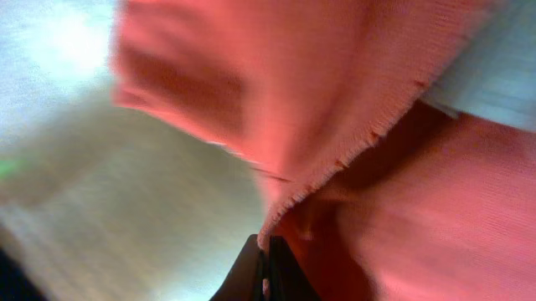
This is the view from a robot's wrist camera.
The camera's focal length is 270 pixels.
* **fingertip distance (the orange-red cloth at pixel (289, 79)):** 70 mm
